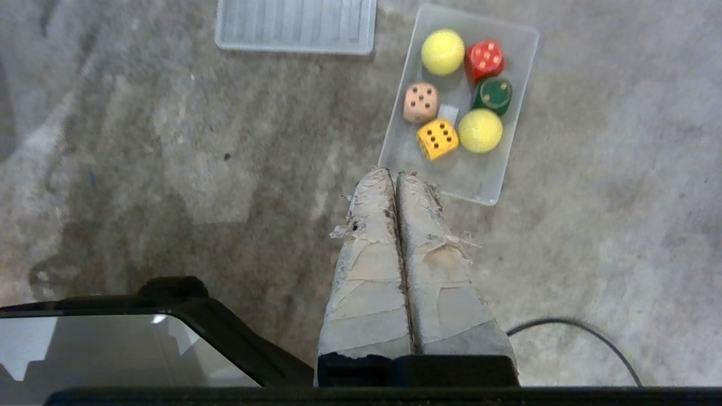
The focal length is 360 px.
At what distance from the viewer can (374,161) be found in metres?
0.609

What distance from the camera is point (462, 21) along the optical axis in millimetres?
550

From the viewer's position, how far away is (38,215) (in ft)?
2.148

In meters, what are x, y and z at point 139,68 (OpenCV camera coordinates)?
(-0.397, -0.249, 0.646)

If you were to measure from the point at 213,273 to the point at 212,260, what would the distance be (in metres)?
0.021

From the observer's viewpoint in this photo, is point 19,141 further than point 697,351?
Yes

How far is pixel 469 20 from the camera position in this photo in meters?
0.545

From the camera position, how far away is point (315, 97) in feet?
2.038

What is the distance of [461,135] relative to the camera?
21.91 inches

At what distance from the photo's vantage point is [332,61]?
620 millimetres

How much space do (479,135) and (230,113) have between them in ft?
1.376

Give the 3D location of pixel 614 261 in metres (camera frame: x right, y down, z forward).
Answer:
(0.415, 0.089, 0.582)

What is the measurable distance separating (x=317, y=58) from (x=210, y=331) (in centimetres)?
46.5

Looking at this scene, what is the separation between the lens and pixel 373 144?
2.010 feet

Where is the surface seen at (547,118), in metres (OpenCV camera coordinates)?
(0.309, -0.146, 0.592)

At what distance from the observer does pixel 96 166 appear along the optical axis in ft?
2.129

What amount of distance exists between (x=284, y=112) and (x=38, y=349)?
0.447 meters

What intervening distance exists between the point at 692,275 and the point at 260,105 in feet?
2.520

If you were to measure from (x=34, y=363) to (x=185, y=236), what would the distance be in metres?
0.290

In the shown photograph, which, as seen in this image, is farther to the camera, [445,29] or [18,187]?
[18,187]
